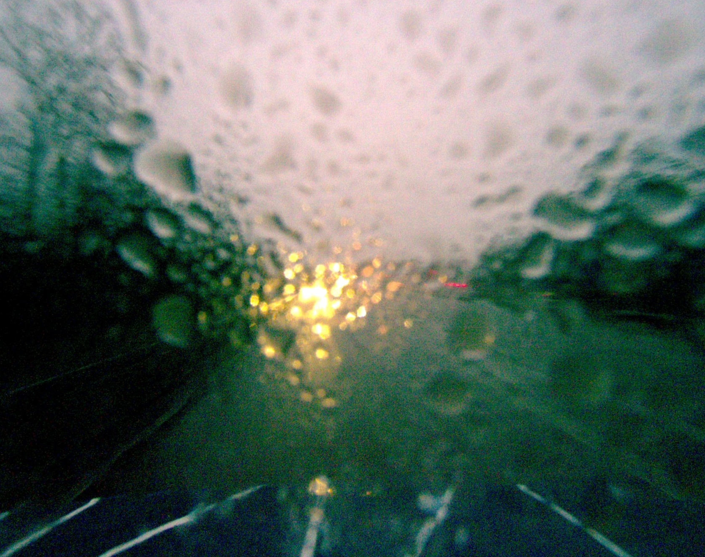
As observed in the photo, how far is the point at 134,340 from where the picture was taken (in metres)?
12.7

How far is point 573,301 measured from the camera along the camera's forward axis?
2191 centimetres

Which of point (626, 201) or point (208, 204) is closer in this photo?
point (626, 201)

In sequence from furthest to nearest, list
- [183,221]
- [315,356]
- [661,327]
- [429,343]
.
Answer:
[183,221] → [661,327] → [429,343] → [315,356]

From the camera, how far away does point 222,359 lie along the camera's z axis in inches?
348

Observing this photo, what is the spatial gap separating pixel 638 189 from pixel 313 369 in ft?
176

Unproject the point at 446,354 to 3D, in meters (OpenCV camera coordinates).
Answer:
(2.08, 1.76, 8.99)

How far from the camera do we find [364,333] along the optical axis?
42.3 feet

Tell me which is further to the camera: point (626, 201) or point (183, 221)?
point (626, 201)

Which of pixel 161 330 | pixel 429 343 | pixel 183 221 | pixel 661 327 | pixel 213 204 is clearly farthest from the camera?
pixel 213 204

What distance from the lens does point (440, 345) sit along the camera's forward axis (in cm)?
1013

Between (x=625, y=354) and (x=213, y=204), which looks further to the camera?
(x=213, y=204)

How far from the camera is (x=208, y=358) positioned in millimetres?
8531

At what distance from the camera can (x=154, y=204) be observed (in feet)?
79.6

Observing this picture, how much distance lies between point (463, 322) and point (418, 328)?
10.6 feet

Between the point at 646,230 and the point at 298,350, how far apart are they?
159 ft

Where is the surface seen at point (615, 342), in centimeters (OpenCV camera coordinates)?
(709, 176, 1103)

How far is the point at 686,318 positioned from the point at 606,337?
434 centimetres

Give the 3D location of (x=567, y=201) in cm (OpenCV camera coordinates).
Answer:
(3575, -1275, 6833)

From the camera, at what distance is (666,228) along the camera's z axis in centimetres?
4342

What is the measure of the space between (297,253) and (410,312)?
61.3 ft

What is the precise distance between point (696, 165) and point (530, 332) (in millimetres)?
49858

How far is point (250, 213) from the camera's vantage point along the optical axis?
6414cm
